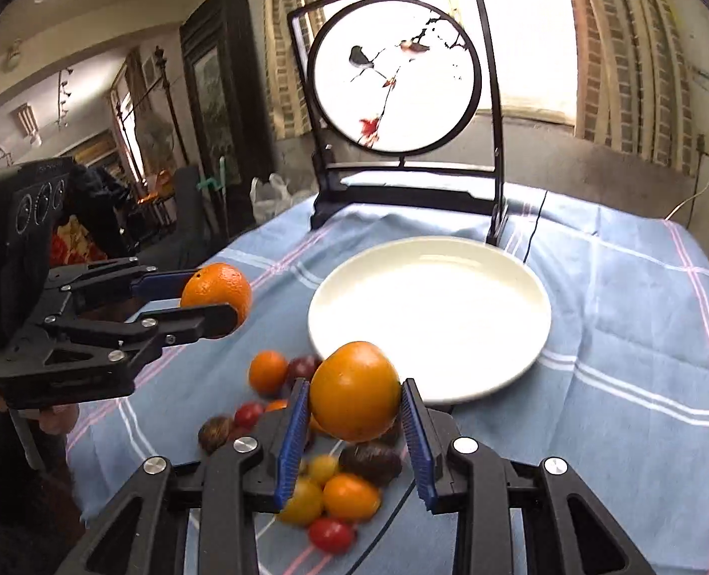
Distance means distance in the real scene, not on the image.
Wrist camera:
distance from point (246,337) to point (114,233) is roughly 2.95 metres
From the camera's viewpoint, the closer of point (114,233) and point (153,138) is point (153,138).
In this image, the depth of point (255,266) is roughly 0.51 metres.
Between point (438,208) and point (153,138), the distance is 2.32 metres.
Point (438,208) is farther from the camera than point (353,494) by 0.34 metres.
The distance from point (251,149) to point (353,494) is 1.71 metres.
